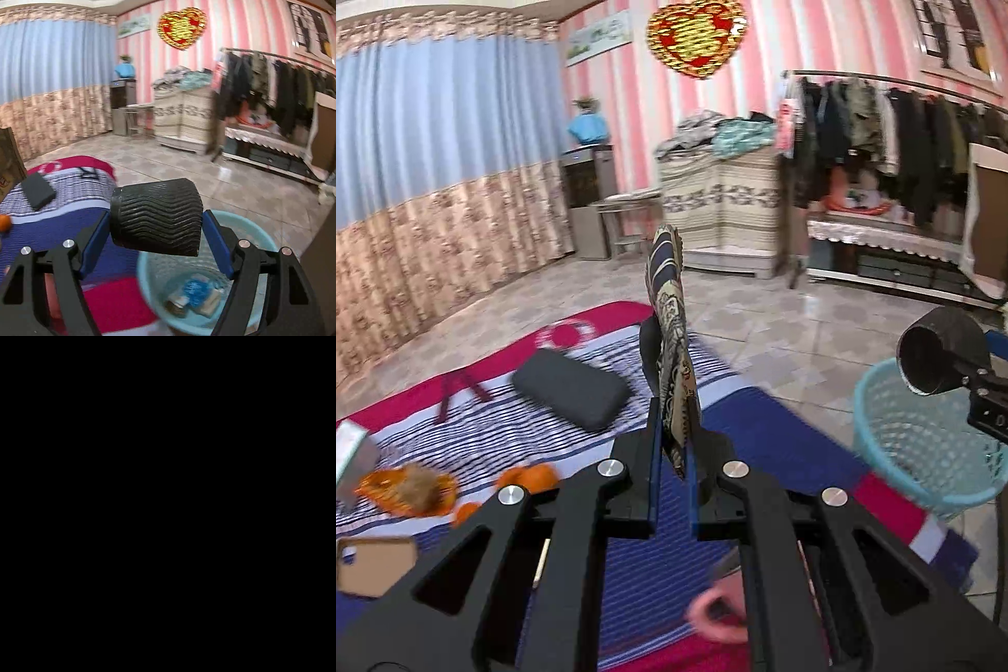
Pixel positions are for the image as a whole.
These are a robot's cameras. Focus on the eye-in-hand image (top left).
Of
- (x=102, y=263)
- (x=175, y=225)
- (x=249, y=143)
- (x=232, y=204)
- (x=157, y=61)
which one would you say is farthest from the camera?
(x=157, y=61)

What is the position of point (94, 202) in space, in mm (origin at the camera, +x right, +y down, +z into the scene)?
(-164, 77, 321)

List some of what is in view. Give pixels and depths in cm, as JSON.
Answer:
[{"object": "blue basket", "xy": [253, 232], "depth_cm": 27.9}, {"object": "black ribbed cup", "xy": [155, 219], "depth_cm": 11.0}]

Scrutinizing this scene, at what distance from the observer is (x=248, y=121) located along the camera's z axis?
72.35 inches

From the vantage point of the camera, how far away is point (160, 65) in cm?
221.0

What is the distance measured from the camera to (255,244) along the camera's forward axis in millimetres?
271

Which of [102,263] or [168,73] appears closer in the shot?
[102,263]

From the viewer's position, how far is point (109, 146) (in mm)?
2250

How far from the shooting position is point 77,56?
1.847 m

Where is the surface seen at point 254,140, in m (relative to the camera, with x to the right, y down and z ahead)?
(0.985, -0.304, 1.595)

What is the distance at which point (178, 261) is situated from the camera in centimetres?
35.9

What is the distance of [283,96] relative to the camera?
45.11 inches

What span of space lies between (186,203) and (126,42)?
11.025 feet

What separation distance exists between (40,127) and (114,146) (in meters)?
1.273

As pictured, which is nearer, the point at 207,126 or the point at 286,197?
the point at 286,197

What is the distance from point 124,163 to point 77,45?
228.1 centimetres

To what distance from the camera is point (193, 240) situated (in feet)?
0.367

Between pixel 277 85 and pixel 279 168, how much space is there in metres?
0.917
